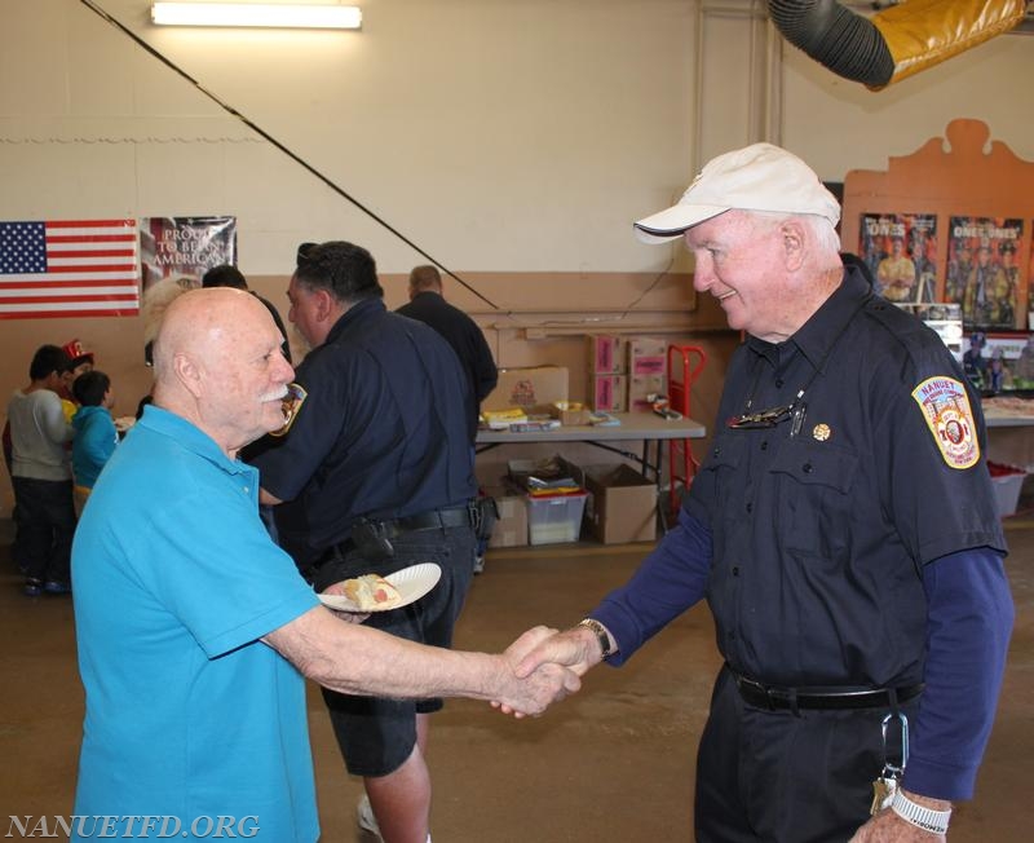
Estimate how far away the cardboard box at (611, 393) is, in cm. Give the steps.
Endpoints: (608, 373), (608, 412)
Real span ~ 29.4 cm
Span in pixels = 412 - 373 = 39 px
Focal length ~ 970 px
Depth = focal length * real span / span in pixels = 970 * 29.4 / 39 = 731.2 cm
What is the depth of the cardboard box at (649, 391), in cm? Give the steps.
Endpoints: (627, 393), (666, 393)
Real span ~ 29.0 cm
Span in pixels = 666 - 627 = 39 px
Depth = focal length * real span / span in pixels = 970 * 29.0 / 39 = 721.3 cm
